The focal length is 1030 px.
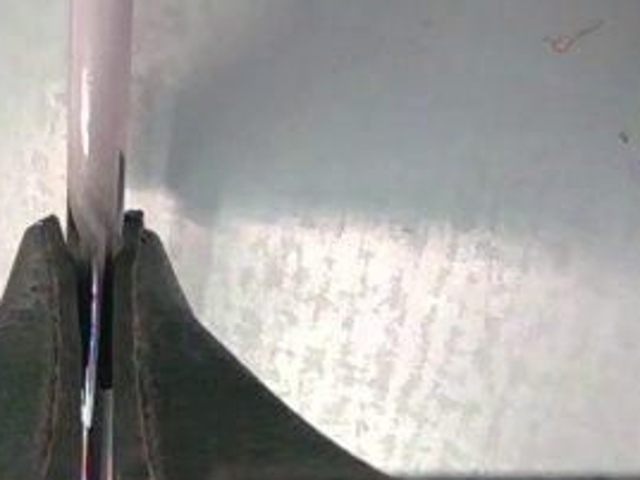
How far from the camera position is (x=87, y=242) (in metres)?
0.126

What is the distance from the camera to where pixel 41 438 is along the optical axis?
0.248 feet

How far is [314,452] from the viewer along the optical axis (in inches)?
3.09

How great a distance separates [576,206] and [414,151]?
0.020 m

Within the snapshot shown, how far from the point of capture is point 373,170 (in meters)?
0.141

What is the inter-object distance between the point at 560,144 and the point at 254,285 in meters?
0.051

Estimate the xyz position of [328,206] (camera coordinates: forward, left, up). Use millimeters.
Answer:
(147, 0, 5)

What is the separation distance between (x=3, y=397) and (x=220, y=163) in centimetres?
7.0

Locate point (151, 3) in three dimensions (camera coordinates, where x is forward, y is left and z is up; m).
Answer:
(0.137, 0.023, 0.032)

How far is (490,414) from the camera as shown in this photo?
159mm

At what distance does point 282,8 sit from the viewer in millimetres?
131

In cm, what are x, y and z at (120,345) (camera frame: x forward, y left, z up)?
(10.0, 2.0, -1.0)

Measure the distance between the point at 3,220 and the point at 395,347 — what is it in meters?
0.067

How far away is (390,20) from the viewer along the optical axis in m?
0.128

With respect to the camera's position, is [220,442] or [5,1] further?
[5,1]

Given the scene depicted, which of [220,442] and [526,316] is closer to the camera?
[220,442]

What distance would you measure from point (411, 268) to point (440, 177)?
0.016 meters

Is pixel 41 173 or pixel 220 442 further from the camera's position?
pixel 41 173

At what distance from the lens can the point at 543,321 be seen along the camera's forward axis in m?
0.146

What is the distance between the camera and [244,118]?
142 mm

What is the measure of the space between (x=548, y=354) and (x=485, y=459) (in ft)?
0.077
